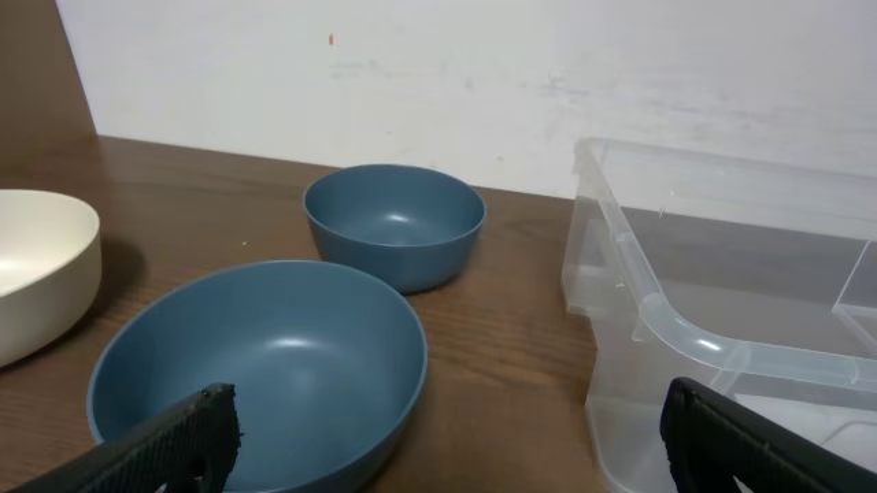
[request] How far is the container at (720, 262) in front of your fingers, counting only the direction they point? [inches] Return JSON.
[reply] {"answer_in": 12.4}
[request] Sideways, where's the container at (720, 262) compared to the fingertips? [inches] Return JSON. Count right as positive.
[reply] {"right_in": 10.8}
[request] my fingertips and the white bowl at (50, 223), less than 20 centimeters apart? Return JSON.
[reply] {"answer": false}
